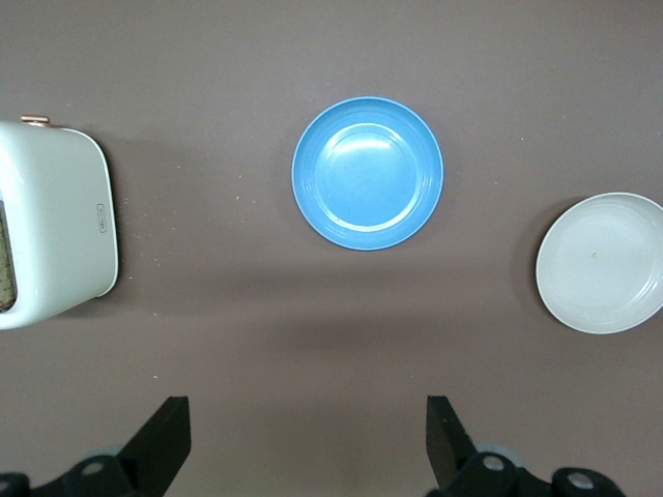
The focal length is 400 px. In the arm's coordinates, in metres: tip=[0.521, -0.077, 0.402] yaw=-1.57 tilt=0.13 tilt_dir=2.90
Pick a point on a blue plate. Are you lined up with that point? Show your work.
Blue plate: pixel (367, 163)
Going straight down, the gripper lands at: (336, 237)
Gap right in the picture ≈ 0.043 m
Gap up in the picture ≈ 0.099 m
Picture right, in the arm's axes = (cos(yaw), sin(yaw)) = (cos(-1.57), sin(-1.57)) = (0.001, -1.000)
Picture up, in the arm's axes = (-sin(yaw), cos(yaw)) = (1.000, 0.001)
Move = gap right * picture right + gap up * picture up = 0.043 * (0.001, -1.000) + 0.099 * (1.000, 0.001) = (0.099, -0.043) m
Goal = tip + move = (0.521, -0.077) + (0.099, -0.043) = (0.620, -0.120) m
Distance to move = sqrt(0.099^2 + (-0.043)^2) = 0.108 m
Lined up (within 0.02 m)? 0.108 >= 0.02, so no
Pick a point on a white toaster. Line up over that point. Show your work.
White toaster: pixel (58, 253)
Going straight down, the gripper lands at: (336, 237)
Gap right in the picture ≈ -0.306 m
Gap up in the picture ≈ 0.006 m, after correcting for the viewing angle (in raw pixels, the point is below the landing spot)
Picture right, in the arm's axes = (cos(yaw), sin(yaw)) = (cos(-1.57), sin(-1.57)) = (0.001, -1.000)
Picture up, in the arm's axes = (-sin(yaw), cos(yaw)) = (1.000, 0.001)
Move = gap right * picture right + gap up * picture up = -0.306 * (0.001, -1.000) + 0.006 * (1.000, 0.001) = (0.006, 0.306) m
Goal = tip + move = (0.521, -0.077) + (0.006, 0.306) = (0.527, 0.229) m
Distance to move = sqrt(0.006^2 + 0.306^2) = 0.306 m
Lined up before moving (within 0.02 m)? 0.306 >= 0.02, so no
